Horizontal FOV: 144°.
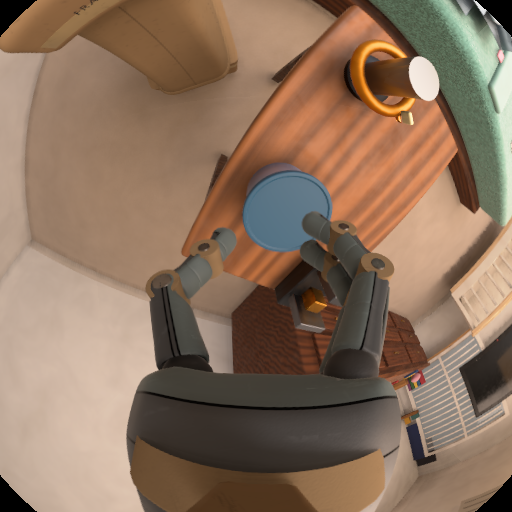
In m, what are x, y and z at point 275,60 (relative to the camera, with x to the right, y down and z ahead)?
(0.094, -0.945, 0.654)

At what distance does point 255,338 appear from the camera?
4.571ft

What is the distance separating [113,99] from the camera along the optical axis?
0.656 meters

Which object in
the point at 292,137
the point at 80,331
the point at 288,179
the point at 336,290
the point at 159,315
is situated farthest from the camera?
the point at 80,331

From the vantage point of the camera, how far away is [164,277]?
0.271 ft

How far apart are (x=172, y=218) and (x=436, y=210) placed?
2178 millimetres

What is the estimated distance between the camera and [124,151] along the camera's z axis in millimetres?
869

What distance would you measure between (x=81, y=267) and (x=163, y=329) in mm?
1995

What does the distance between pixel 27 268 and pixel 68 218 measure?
673 mm

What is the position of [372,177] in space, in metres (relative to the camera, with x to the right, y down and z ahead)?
(0.222, -0.150, 0.323)

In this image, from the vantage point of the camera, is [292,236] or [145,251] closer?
[292,236]

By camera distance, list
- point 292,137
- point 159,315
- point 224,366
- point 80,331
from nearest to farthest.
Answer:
point 159,315
point 292,137
point 80,331
point 224,366

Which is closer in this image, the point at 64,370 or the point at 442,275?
the point at 64,370

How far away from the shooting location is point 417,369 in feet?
5.291

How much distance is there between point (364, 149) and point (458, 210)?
84.99 inches

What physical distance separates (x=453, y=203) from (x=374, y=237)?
187.8cm

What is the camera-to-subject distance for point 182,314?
7.0 cm

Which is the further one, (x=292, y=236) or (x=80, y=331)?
(x=80, y=331)

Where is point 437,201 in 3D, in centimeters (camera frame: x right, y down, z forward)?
(159.5, -47.9, 123.5)

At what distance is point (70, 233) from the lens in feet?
3.732

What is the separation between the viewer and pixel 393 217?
0.388 m

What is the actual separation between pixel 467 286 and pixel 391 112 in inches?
114.43

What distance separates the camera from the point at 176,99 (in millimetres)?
744
